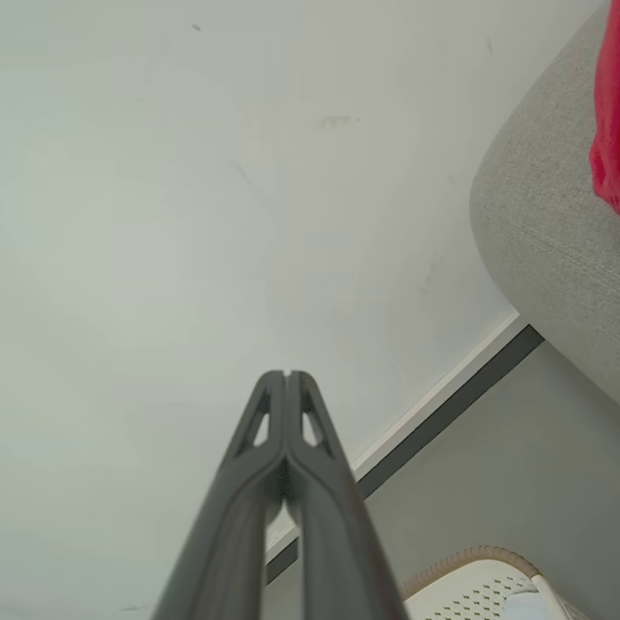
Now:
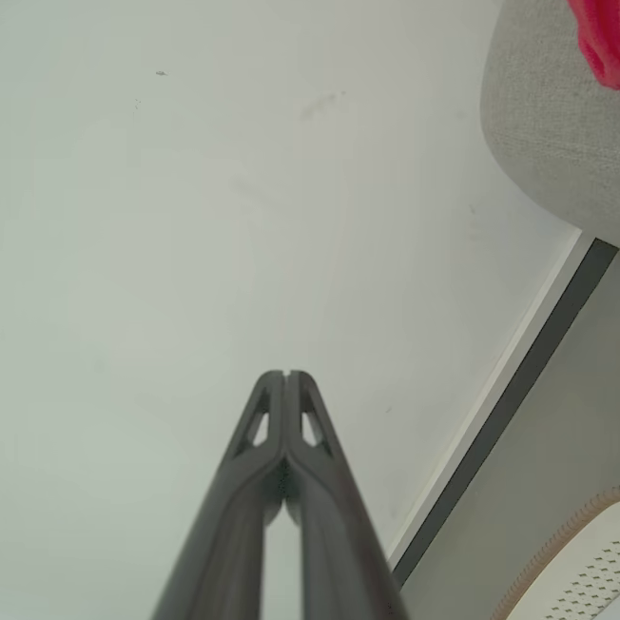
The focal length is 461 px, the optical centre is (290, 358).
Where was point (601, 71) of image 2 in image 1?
[600, 182]
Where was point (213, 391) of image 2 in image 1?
[137, 353]
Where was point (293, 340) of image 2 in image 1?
[233, 329]
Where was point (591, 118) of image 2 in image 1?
[570, 220]
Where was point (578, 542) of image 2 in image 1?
[437, 587]
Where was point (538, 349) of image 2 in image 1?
[447, 409]
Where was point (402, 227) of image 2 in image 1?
[369, 260]
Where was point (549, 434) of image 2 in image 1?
[433, 487]
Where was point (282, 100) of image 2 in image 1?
[303, 101]
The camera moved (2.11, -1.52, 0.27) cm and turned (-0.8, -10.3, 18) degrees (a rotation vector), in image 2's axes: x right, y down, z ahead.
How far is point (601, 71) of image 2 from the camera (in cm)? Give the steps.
Match in image 1: (600, 182)
Lens distortion: too large to triangulate
Estimated depth ~ 18.5 cm
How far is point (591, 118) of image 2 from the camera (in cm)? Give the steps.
Match in image 1: (570, 220)
Lens distortion: too large to triangulate
Estimated depth ~ 24.7 cm
